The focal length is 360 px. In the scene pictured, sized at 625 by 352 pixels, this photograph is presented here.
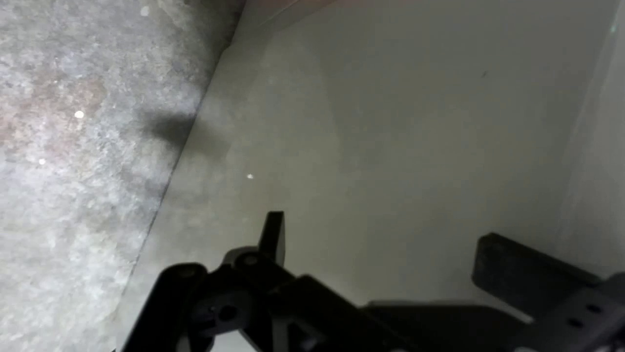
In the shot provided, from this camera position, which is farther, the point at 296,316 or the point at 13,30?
the point at 13,30

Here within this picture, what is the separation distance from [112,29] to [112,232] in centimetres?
44.5

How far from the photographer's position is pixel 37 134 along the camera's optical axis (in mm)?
728

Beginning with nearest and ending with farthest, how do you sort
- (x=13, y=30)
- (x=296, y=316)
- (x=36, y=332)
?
(x=296, y=316) < (x=13, y=30) < (x=36, y=332)

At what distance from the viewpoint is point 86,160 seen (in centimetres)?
77.2

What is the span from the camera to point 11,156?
0.714 meters

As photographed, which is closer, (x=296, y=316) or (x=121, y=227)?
(x=296, y=316)

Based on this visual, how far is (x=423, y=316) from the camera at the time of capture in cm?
9.1

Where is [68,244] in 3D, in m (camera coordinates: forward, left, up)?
(0.778, 0.536, -0.142)

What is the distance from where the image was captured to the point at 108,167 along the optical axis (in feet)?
2.601

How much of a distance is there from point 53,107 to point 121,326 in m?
0.489

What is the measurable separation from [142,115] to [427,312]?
2.787ft

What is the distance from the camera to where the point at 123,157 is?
80.4 cm

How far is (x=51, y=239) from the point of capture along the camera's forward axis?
763 mm

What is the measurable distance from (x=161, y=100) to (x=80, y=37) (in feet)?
0.628

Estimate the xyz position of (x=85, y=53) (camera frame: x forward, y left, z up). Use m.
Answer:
(0.747, 0.478, 0.262)

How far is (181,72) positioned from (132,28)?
12.9 cm

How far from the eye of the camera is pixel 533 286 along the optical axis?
3.66 inches

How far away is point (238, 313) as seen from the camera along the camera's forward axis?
11.7 centimetres

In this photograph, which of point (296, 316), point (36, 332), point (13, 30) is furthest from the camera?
point (36, 332)

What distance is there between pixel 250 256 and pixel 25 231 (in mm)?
855

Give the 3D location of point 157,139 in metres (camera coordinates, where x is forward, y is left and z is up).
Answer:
(0.830, 0.365, 0.092)
